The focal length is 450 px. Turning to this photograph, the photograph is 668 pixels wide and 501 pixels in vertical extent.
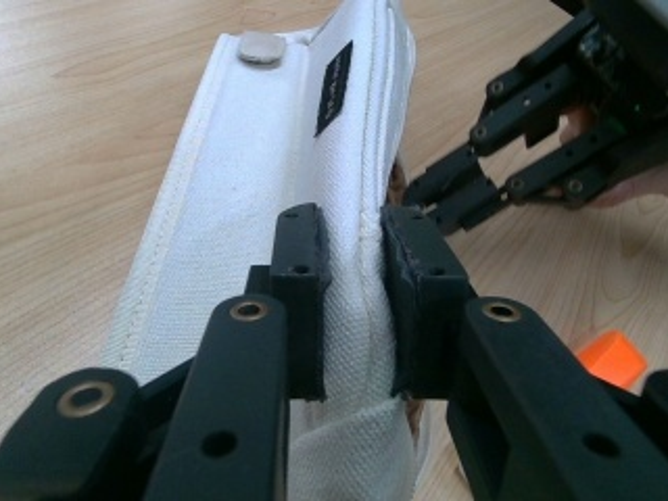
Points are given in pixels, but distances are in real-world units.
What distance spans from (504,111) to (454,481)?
0.525ft

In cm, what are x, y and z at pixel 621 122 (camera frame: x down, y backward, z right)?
(-5.2, -18.4, 11.6)

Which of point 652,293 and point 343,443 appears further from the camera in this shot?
point 652,293

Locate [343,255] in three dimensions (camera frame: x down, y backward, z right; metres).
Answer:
(0.001, -0.104, 0.002)

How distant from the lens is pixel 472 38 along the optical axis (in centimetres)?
38.2

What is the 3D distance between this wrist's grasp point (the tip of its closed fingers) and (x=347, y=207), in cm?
1.8

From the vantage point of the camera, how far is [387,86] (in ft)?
0.51

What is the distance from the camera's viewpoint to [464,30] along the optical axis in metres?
0.39

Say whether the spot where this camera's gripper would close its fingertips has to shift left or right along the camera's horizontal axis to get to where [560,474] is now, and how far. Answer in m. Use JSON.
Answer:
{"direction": "right", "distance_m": 0.017}

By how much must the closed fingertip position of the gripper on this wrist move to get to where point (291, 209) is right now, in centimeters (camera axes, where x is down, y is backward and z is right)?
(-1.7, -0.6, -1.8)

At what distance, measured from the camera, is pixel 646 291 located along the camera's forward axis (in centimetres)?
27.4

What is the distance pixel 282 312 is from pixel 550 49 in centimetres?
19.3

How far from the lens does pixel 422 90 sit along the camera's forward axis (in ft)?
1.04

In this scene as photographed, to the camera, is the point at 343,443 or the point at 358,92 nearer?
the point at 343,443

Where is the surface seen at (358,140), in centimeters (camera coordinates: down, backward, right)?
(-3.3, -13.6, 0.7)

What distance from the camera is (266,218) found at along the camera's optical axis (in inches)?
7.87

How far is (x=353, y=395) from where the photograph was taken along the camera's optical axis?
0.300ft

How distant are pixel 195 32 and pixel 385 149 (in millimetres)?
203

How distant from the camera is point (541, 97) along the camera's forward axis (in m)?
0.20

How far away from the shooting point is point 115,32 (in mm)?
255

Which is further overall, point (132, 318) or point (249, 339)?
point (132, 318)

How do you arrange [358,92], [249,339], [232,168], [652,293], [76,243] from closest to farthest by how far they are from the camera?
1. [249,339]
2. [358,92]
3. [76,243]
4. [232,168]
5. [652,293]

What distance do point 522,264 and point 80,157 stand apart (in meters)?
0.23

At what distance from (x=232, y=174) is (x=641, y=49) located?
0.17 m

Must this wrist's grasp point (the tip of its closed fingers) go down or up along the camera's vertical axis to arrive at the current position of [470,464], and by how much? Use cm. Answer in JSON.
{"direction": "down", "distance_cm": 2.8}

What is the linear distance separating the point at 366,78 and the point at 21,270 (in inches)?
5.80

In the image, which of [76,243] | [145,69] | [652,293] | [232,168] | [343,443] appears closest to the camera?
[343,443]
